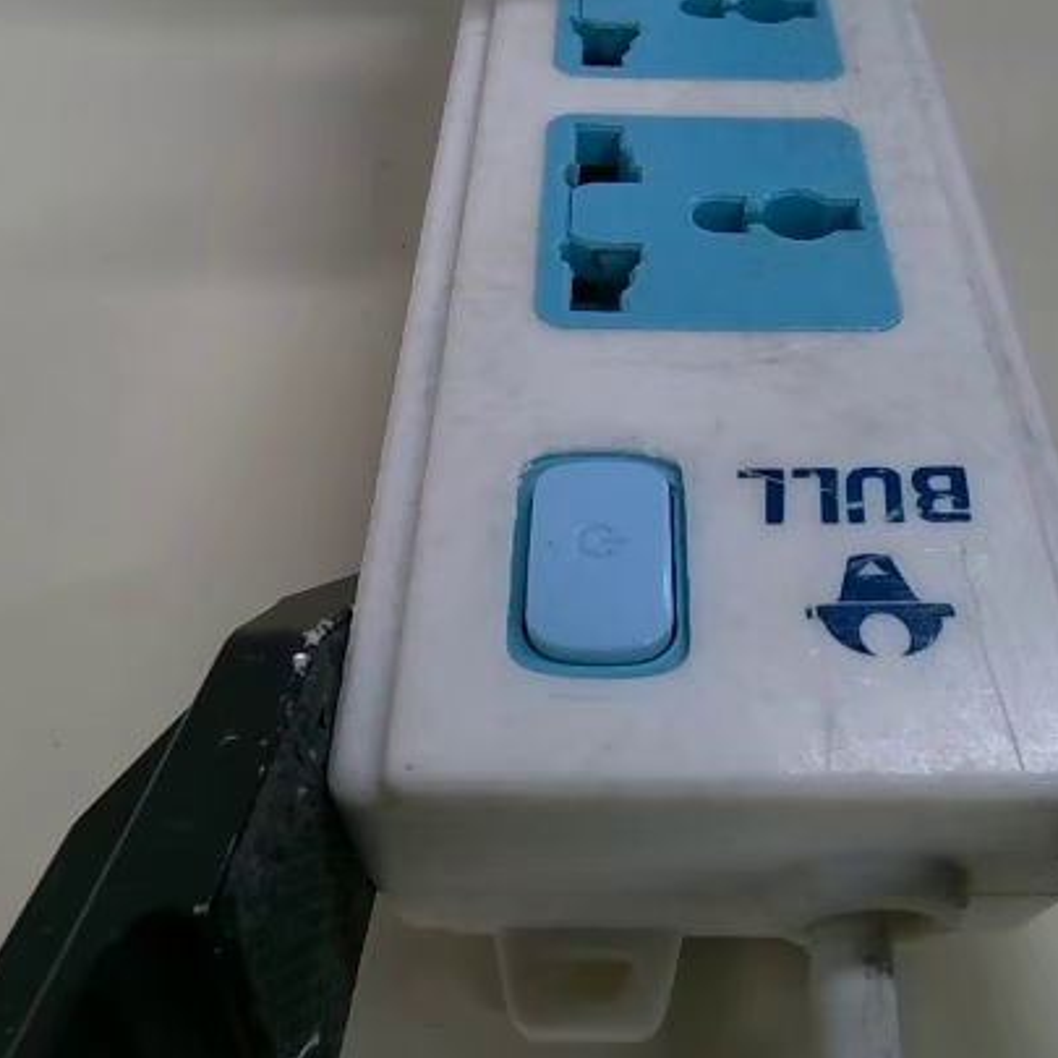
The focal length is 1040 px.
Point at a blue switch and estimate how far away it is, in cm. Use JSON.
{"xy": [602, 568], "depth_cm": 7.6}
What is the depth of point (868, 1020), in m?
0.078
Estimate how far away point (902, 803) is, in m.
0.067
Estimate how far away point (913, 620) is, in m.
0.074
